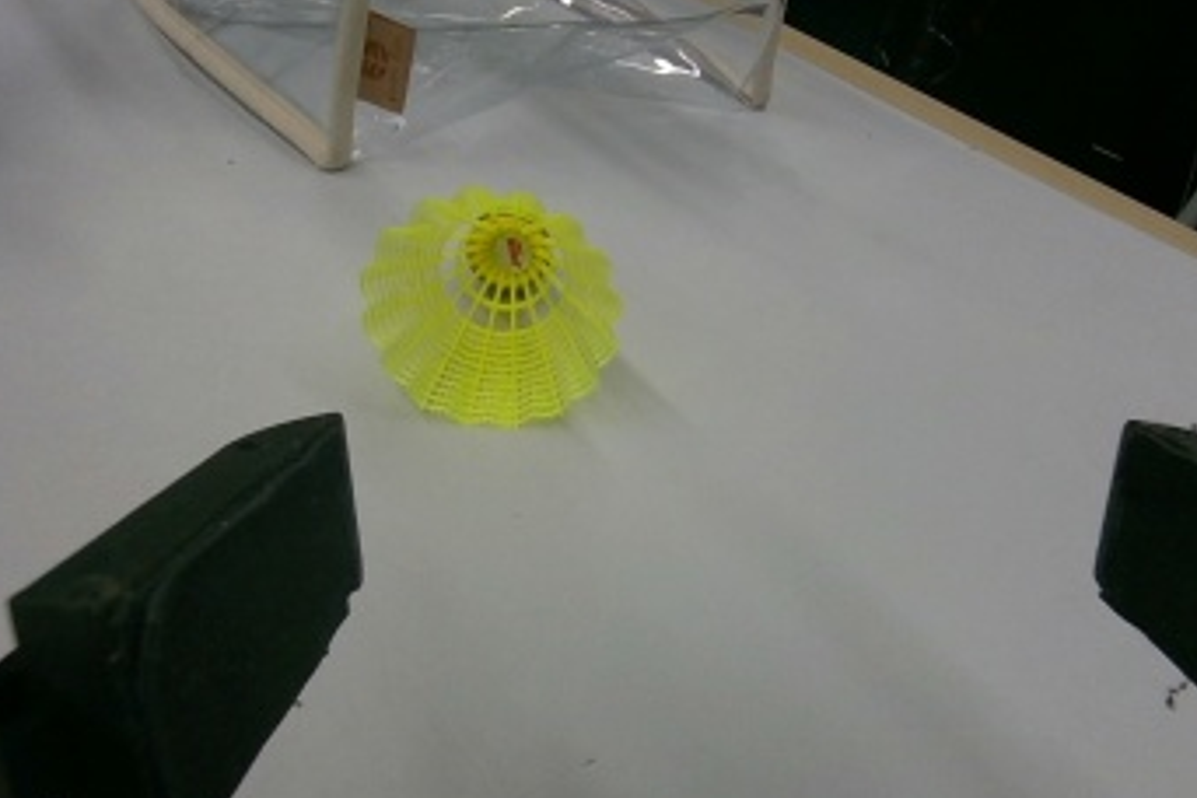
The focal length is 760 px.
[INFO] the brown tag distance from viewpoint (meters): 0.269
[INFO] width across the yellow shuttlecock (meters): 0.064
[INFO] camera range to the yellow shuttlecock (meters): 0.230
